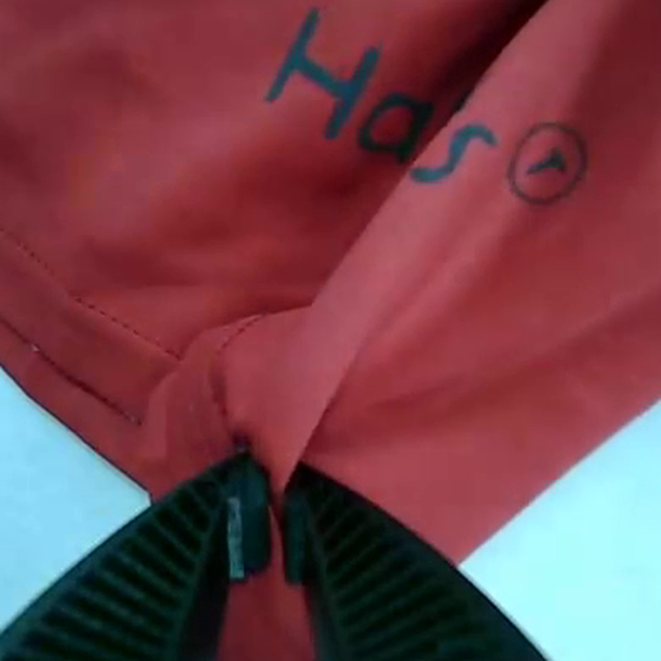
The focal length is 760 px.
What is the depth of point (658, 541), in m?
0.144
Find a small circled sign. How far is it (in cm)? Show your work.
Pixel: (549, 163)
Endpoints: (525, 199), (568, 128)
Size in the image = sqrt((568 - 525)^2 + (199 - 128)^2) = 83 px
Physical size ≈ 1.4 cm
Depth = focal length * physical size / size in the image = 760 * 1.4 / 83 = 12.8 cm
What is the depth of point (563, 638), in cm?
15.1
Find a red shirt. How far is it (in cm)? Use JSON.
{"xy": [73, 183], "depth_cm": 16.7}
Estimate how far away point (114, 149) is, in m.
0.162
